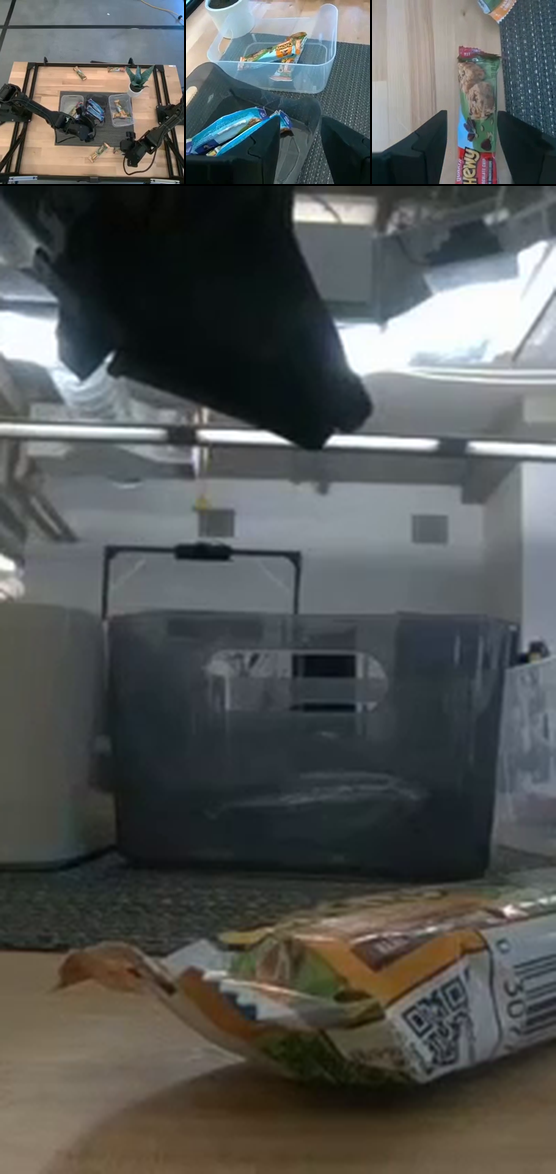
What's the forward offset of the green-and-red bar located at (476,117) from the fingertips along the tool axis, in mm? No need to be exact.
about 9 mm

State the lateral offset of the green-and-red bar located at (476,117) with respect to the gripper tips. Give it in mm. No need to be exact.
right 1 mm

